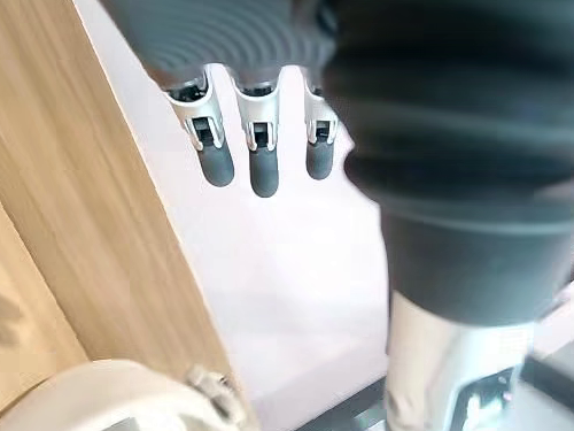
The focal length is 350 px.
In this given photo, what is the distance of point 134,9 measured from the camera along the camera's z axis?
0.06m

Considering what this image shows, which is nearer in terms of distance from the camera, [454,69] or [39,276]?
[454,69]

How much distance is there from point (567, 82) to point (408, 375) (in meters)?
0.06

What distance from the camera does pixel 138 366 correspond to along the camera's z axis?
15.5 cm

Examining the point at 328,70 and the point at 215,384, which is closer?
the point at 328,70

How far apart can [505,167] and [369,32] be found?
2.8 cm

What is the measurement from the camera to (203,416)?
5.67 inches

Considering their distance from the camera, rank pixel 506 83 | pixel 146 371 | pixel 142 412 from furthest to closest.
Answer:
pixel 146 371 → pixel 142 412 → pixel 506 83

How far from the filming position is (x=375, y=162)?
63 mm

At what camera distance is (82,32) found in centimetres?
14.7

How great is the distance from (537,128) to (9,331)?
0.598 ft

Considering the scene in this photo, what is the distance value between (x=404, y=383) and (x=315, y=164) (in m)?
0.11

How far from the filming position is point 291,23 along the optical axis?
6.0 cm

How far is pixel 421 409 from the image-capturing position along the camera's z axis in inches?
2.75

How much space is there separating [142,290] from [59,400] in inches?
2.18

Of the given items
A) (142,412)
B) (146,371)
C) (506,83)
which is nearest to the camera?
(506,83)

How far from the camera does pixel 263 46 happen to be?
0.218ft

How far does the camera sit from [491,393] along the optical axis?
0.06m

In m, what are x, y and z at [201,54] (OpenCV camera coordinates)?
(-0.017, -0.033, 0.073)

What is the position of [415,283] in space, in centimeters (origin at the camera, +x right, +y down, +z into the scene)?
(2.4, 1.3, 6.3)

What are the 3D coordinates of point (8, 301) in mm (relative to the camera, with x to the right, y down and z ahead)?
(-115, 36, 142)

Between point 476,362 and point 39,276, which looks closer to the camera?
point 476,362
